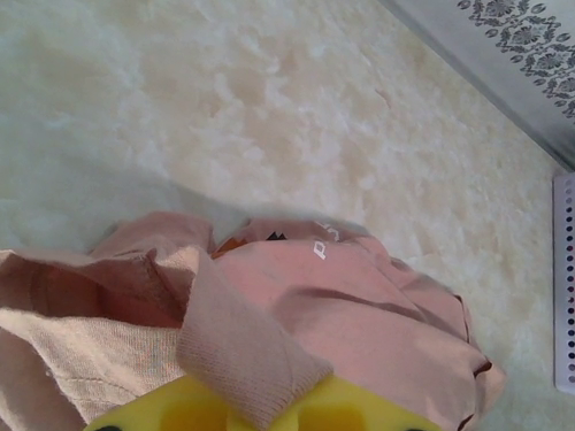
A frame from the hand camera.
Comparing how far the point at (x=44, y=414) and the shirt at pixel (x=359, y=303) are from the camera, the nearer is the point at (x=44, y=414).
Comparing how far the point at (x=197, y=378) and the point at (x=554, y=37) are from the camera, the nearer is the point at (x=197, y=378).
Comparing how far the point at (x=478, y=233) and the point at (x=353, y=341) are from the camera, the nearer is the point at (x=353, y=341).
